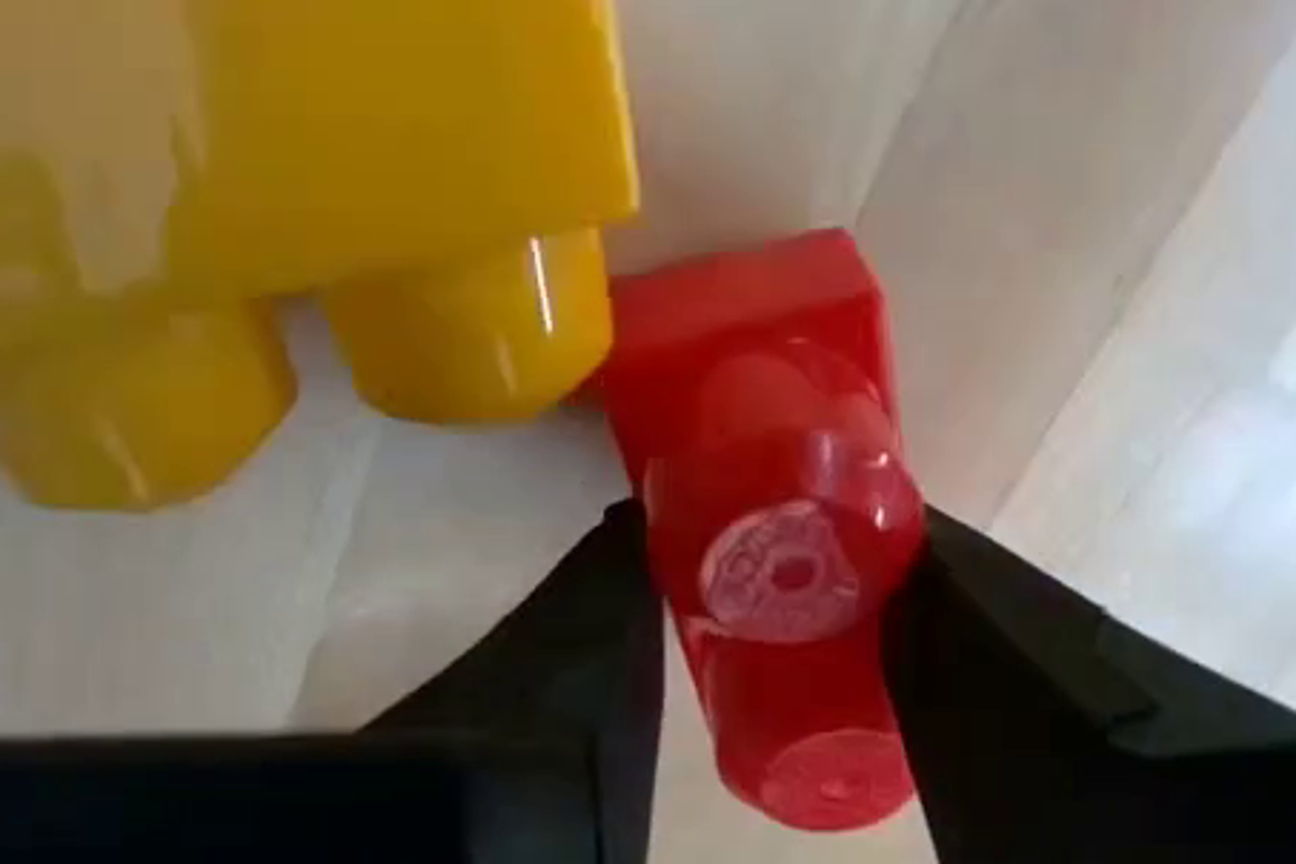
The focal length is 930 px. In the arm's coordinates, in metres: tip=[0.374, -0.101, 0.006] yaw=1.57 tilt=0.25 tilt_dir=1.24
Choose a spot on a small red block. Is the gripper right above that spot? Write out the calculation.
Small red block: pixel (773, 559)
Going straight down, the gripper lands at: (758, 559)
Gap right in the picture: about -0.006 m
Gap up in the picture: about 0.015 m
Picture right, in the arm's axes = (cos(yaw), sin(yaw)) = (cos(1.57), sin(1.57)) = (0.001, 1.000)
Picture up, in the arm's axes = (-sin(yaw), cos(yaw)) = (-1.000, 0.001)
Move = gap right * picture right + gap up * picture up = -0.006 * (0.001, 1.000) + 0.015 * (-1.000, 0.001) = (-0.015, -0.006) m
Target = tip + move = (0.374, -0.101) + (-0.015, -0.006) = (0.359, -0.107) m
Length of the move = sqrt((-0.015)^2 + (-0.006)^2) = 0.016 m
Lined up (within 0.02 m)? 0.016 < 0.02, so yes
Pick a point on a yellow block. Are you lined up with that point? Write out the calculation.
Yellow block: pixel (190, 115)
Going straight down, the gripper lands at: (758, 559)
Gap right in the picture: about -0.046 m
Gap up in the picture: about 0.055 m
Picture right, in the arm's axes = (cos(yaw), sin(yaw)) = (cos(1.57), sin(1.57)) = (0.001, 1.000)
Picture up, in the arm's axes = (-sin(yaw), cos(yaw)) = (-1.000, 0.001)
Move = gap right * picture right + gap up * picture up = -0.046 * (0.001, 1.000) + 0.055 * (-1.000, 0.001) = (-0.055, -0.046) m
Target = tip + move = (0.374, -0.101) + (-0.055, -0.046) = (0.319, -0.147) m
Length of the move = sqrt((-0.055)^2 + (-0.046)^2) = 0.072 m
Lined up (within 0.02 m)? 0.072 >= 0.02, so no
